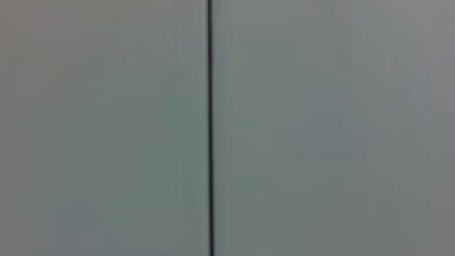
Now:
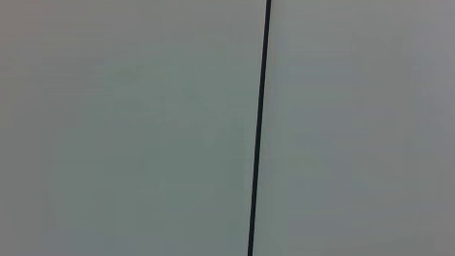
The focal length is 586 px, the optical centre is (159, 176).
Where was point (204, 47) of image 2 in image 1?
[152, 93]
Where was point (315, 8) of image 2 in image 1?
[256, 50]
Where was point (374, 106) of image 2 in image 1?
[319, 142]
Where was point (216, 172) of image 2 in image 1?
[171, 216]
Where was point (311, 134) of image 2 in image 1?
[261, 173]
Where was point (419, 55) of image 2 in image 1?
[358, 90]
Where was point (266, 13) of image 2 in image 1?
[209, 57]
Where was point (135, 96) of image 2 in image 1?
[86, 145]
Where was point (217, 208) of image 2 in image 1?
[175, 252]
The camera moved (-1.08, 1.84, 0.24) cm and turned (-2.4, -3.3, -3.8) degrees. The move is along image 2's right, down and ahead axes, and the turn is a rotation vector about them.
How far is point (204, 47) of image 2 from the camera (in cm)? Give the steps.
In image 1: (152, 93)
Lens distortion: small
With the camera's turn undone = (152, 93) rotated by (2.4, 3.3, 3.8) degrees = (192, 69)
Parallax in y = 69 − 47 = 22 px
Pixels from centre = 69 − 176 = -107 px
Depth = (focal length × move down − pixels from centre × move ahead) ÷ parallax = (586 × 1.84 − (-107) × 0.24) ÷ 22 = (1078.24 − (-25.68)) ÷ 22 = 1103.92 ÷ 22 = 50.2 cm
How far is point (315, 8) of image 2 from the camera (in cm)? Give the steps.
In image 1: (256, 50)
Lens distortion: small
With the camera's turn undone = (256, 50) rotated by (2.4, 3.3, 3.8) degrees = (301, 30)
Parallax in y = 30 − 8 = 22 px
Pixels from centre = 30 − 176 = -146 px
Depth = (focal length × move down − pixels from centre × move ahead) ÷ parallax = (586 × 1.84 − (-146) × 0.24) ÷ 22 = (1078.24 − (-35.04)) ÷ 22 = 1113.28 ÷ 22 = 50.6 cm
